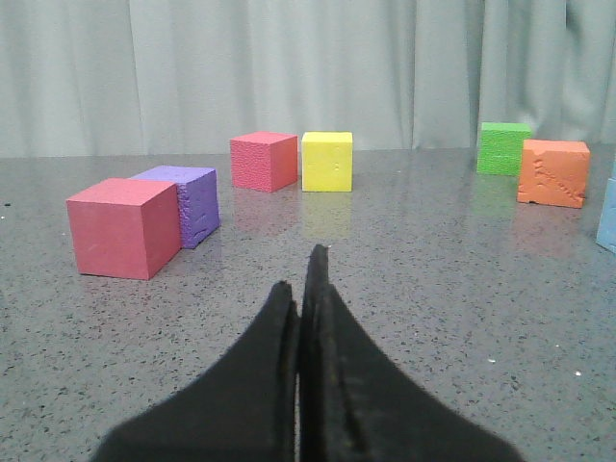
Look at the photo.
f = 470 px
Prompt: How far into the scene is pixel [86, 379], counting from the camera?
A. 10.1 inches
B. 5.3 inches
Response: A. 10.1 inches

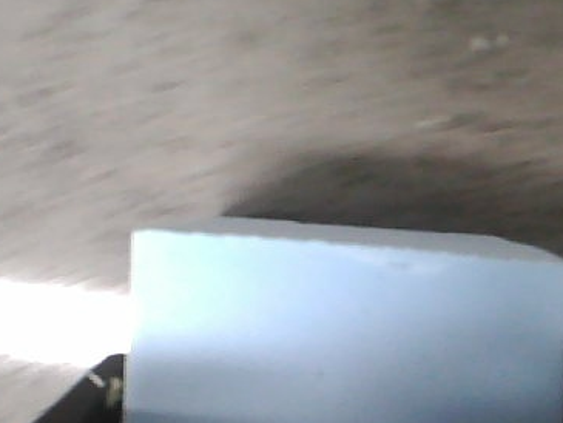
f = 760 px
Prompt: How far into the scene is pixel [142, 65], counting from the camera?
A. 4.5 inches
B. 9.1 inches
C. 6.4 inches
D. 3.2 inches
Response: C. 6.4 inches

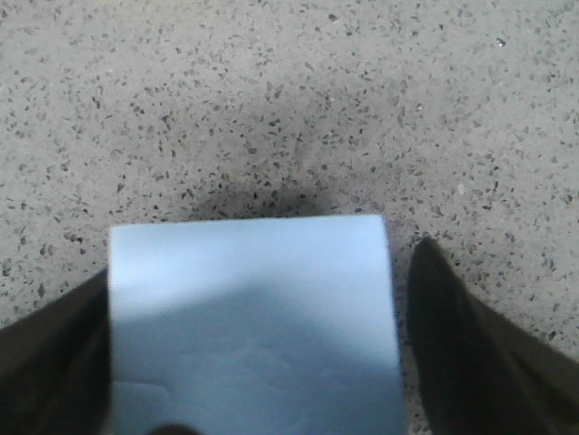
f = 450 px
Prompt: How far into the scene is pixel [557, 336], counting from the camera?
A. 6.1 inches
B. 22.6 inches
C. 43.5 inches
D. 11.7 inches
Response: A. 6.1 inches

